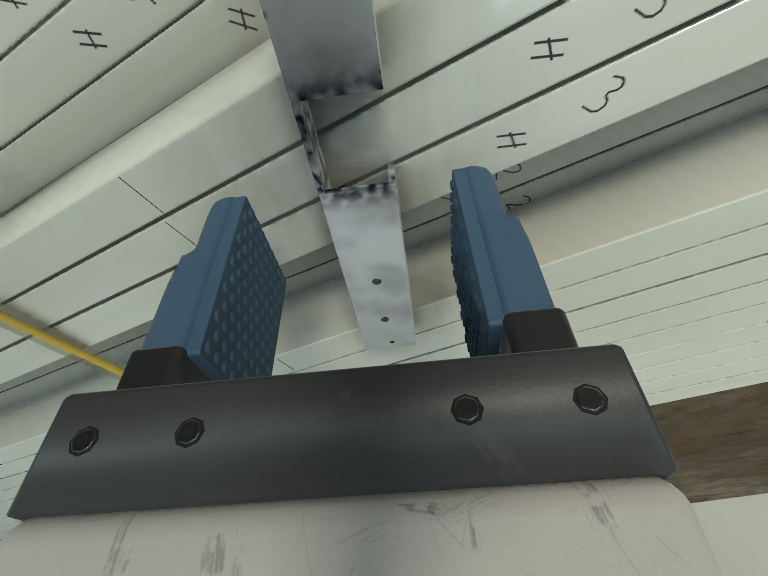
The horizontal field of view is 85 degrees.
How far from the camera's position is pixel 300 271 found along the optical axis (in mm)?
231

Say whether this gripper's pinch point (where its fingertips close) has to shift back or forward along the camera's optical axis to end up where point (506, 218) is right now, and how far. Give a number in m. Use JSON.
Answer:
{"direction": "back", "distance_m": 0.033}

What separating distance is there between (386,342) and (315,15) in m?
0.133

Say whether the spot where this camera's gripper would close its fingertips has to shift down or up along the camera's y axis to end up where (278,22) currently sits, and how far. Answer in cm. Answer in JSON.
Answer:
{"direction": "up", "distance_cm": 4.1}

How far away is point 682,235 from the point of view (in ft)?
0.532

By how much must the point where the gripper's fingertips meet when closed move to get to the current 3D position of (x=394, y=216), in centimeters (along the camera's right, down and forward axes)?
(1.1, -0.6, 0.6)

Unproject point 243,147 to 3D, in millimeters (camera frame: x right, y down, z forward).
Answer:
(-43, -43, 129)

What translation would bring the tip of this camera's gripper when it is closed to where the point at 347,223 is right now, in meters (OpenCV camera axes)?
(-0.004, -0.004, 0.007)

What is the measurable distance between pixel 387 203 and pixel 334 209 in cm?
1.7

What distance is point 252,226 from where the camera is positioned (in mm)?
118

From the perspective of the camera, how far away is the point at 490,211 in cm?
9.9

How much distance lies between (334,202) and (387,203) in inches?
0.65

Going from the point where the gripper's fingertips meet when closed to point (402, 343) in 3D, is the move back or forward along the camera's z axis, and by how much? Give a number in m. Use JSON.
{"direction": "forward", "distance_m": 0.064}

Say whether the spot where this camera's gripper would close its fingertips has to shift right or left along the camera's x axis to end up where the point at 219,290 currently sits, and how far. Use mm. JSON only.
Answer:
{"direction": "left", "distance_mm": 30}

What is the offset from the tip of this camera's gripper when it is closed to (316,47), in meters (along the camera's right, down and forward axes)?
(-0.008, -0.038, -0.033)

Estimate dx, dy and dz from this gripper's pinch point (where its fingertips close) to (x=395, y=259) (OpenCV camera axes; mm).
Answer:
(12, 7, 21)

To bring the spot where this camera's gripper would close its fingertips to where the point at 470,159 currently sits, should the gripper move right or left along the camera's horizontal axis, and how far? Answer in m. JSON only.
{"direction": "right", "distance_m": 0.036}

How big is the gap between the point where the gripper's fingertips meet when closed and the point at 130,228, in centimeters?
8.8

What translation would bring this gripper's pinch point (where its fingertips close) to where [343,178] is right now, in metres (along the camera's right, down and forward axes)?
(-0.006, -0.019, 0.008)

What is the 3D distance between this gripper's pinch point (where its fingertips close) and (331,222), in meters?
0.012
